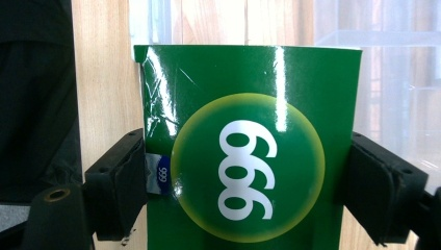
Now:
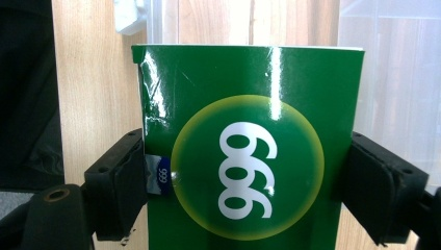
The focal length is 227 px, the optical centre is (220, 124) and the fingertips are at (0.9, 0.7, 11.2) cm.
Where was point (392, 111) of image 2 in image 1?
[370, 117]
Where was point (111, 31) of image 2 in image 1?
[125, 56]
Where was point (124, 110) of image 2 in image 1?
[136, 125]
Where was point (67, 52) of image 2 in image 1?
[86, 76]
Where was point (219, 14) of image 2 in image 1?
[218, 39]
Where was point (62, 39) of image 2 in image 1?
[82, 65]
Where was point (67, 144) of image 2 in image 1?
[85, 157]
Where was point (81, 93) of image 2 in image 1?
[98, 111]
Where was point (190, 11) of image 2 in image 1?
[193, 38]
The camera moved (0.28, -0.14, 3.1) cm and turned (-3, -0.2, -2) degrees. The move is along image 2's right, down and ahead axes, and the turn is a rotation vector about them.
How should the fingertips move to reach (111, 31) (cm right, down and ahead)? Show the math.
Same point in image 1: (125, 56)
Lens distortion: small
Corrected for the turn = (125, 56) rotated by (3, 0.2, 2) degrees = (127, 40)
Disparity in x = 127 - 111 = 16 px
Pixels from centre = 127 - 220 = -93 px
Depth = (focal length × move right - pixels from centre × move ahead) / disparity = (227 × 0.28 - (-93) × 3.1) / 16 = (63.56 - (-288.3)) / 16 = 351.86 / 16 = 22.0 cm
Right of the camera = (x - centre x) × depth / focal length = (111 - 220) × 22.0 / 227 = -10.6 cm
Down from the camera = (y - centre y) × depth / focal length = (31 - 124) × 22.0 / 227 = -9.0 cm
Offset = (right, down, depth) - fingertips = (-10.6, -9.0, 22.0) - (0.9, 0.7, 11.2) = (-11.5, -9.7, 10.8) cm
Between the fingers? no
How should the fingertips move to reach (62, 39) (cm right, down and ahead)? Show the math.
Same point in image 1: (82, 65)
Lens distortion: small
Corrected for the turn = (82, 65) rotated by (3, 0.2, 2) degrees = (83, 47)
Disparity in x = 83 - 62 = 21 px
Pixels from centre = 83 - 220 = -137 px
Depth = (focal length × move right - pixels from centre × move ahead) / disparity = (227 × 0.28 - (-137) × 3.1) / 21 = (63.56 - (-424.7)) / 21 = 488.26 / 21 = 23.3 cm
Right of the camera ≈ -16.3 cm
Down from the camera ≈ -8.9 cm
Offset = (right, down, depth) - fingertips = (-16.3, -8.9, 23.3) - (0.9, 0.7, 11.2) = (-17.2, -9.6, 12.1) cm
Between the fingers? no
